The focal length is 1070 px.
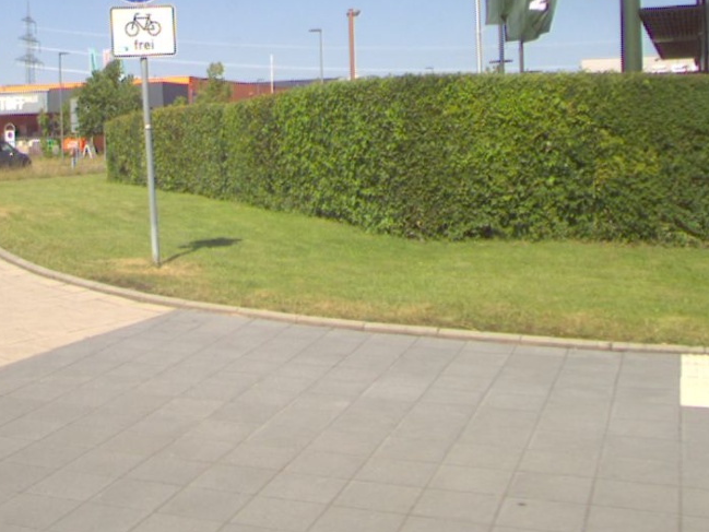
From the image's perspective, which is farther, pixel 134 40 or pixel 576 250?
pixel 576 250

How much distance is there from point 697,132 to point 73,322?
608 cm

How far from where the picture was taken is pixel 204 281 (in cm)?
896

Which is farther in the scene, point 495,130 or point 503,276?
point 495,130

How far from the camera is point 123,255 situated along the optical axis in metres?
10.4

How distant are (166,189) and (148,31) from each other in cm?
1185

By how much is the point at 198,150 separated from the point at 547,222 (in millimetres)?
8937

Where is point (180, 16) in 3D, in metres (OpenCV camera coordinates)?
(-1.53, -2.12, 9.30)

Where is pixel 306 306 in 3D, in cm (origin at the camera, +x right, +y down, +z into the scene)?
(-36, 28, 784)

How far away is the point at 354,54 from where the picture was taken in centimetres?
4209

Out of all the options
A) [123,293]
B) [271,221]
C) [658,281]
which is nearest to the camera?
[123,293]

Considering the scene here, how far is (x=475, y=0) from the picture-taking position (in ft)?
77.8

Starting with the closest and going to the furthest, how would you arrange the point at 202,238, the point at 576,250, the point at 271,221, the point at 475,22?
the point at 576,250
the point at 202,238
the point at 271,221
the point at 475,22

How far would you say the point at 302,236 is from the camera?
1239 centimetres

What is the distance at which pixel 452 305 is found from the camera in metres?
7.86

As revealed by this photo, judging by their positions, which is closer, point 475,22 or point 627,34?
point 475,22

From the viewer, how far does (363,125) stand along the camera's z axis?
12315 millimetres

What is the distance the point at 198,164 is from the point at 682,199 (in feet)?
33.0

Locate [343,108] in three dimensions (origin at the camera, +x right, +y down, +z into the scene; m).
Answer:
(-0.14, -1.78, 12.79)

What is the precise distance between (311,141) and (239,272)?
468cm

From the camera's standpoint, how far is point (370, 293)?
27.5ft

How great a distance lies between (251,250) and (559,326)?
4.54 metres

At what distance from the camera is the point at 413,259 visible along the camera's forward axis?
34.4 feet
